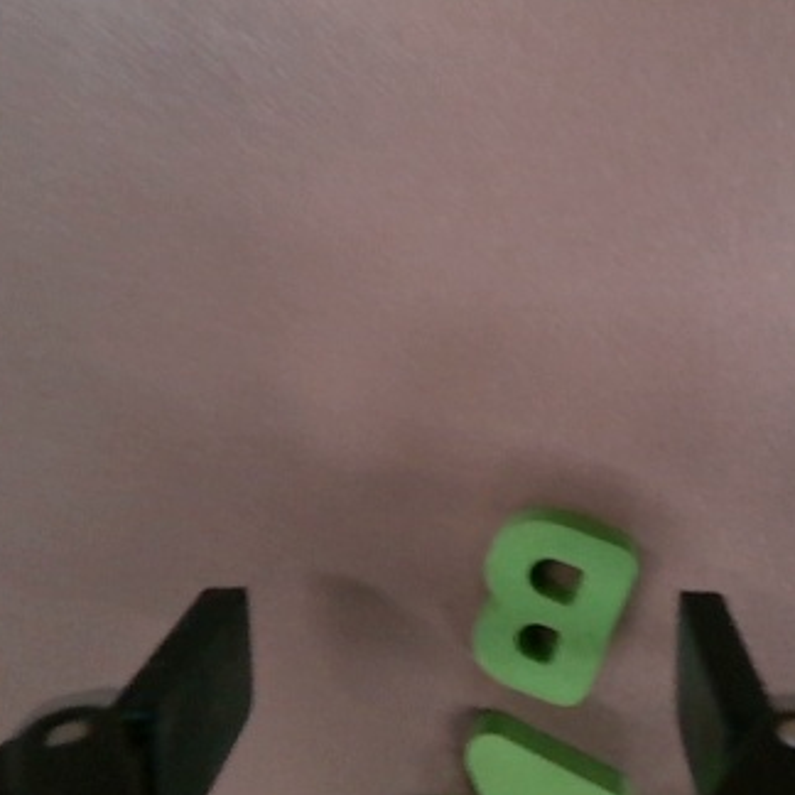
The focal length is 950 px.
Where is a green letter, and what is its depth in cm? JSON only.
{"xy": [543, 634], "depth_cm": 16.9}
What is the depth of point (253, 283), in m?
0.166
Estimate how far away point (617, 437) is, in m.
0.167
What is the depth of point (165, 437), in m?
0.169
